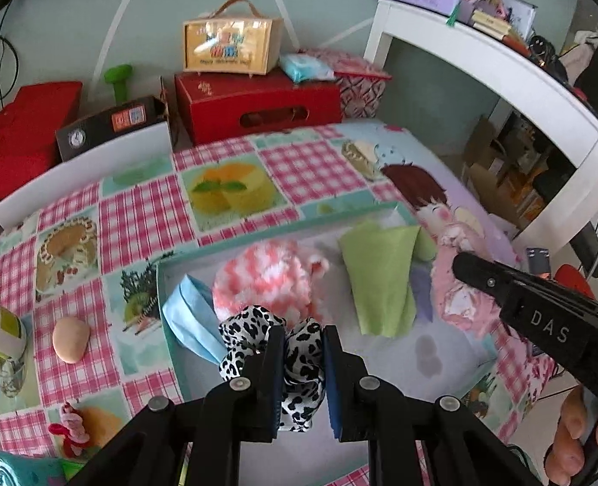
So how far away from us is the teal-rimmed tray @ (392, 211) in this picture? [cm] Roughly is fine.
That's 33 cm.
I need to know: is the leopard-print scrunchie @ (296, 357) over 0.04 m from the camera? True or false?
True.
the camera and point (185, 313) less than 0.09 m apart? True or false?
False.
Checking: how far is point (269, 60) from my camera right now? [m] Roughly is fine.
Maybe 0.46 m.
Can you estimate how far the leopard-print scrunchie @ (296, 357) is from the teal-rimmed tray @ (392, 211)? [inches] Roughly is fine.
It comes to 11 in.
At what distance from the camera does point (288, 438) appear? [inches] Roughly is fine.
The depth is 7 in.
